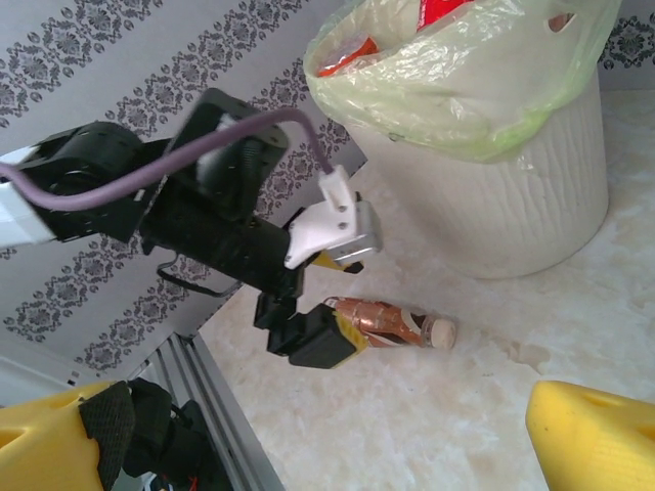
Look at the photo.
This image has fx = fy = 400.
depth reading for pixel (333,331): 31.0 cm.
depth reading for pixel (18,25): 56.6 cm.
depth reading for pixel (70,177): 25.2 cm.
